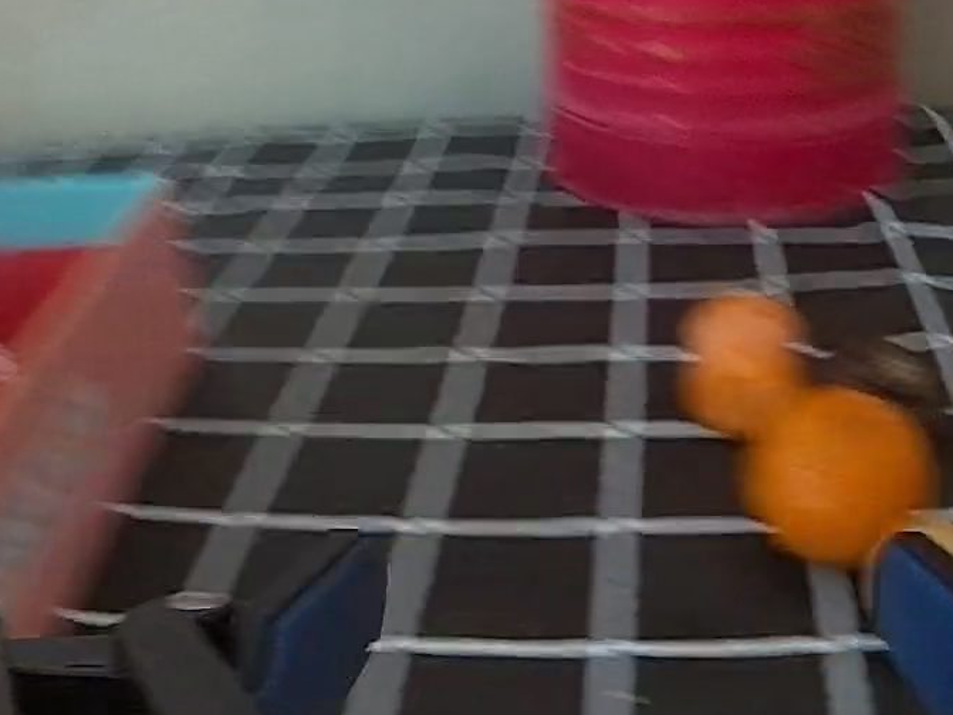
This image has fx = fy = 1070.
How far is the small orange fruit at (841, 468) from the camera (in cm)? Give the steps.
True span: about 3.7 cm
Endpoints: (771, 530), (906, 413)
Apparent span = sqrt((906 - 771)^2 + (530 - 413)^2) = 179 px
Distance = focal length * true span / apparent span = 1070 * 3.7 / 179 = 22.1 cm
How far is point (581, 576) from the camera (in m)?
0.222
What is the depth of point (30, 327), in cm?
30.3
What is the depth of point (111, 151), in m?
0.483
